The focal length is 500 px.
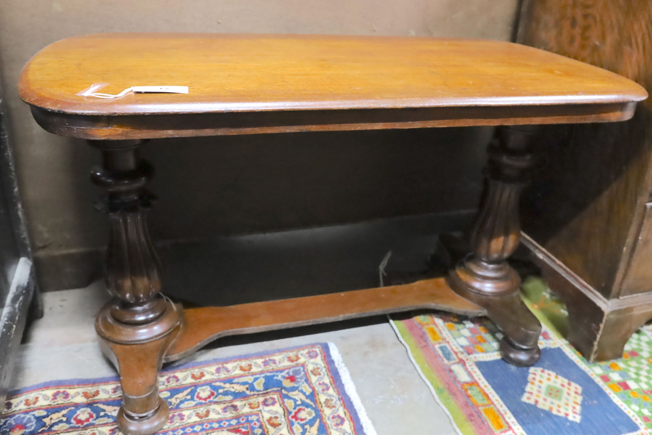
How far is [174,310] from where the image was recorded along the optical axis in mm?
1295

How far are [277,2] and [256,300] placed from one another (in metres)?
0.94

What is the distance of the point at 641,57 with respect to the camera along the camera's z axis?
120 centimetres

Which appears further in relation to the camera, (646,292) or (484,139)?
(484,139)

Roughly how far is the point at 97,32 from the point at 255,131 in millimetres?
808

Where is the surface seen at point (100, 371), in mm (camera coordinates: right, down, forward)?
(-604, 412, 1344)

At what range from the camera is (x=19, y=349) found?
1.36 meters

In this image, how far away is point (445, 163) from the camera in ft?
6.36

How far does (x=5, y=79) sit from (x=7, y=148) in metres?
0.19

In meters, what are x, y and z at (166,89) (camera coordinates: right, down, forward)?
(-0.26, -0.21, 0.83)

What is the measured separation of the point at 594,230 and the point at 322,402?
0.90 meters

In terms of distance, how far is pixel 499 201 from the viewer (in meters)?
1.42

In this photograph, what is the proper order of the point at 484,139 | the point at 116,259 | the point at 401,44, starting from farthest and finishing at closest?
the point at 484,139
the point at 401,44
the point at 116,259

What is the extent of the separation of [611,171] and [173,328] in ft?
4.04

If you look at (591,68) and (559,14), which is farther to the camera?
(559,14)

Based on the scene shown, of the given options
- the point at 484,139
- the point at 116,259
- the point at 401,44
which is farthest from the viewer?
the point at 484,139

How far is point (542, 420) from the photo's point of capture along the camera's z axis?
1.26 meters

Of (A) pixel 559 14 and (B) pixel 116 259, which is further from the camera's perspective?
(A) pixel 559 14

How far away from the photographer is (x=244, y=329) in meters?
1.32

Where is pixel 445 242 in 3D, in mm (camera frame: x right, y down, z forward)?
(426, 89, 1793)

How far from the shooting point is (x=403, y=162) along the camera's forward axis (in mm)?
1883

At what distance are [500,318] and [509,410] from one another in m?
0.27

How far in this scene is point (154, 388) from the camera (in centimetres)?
116
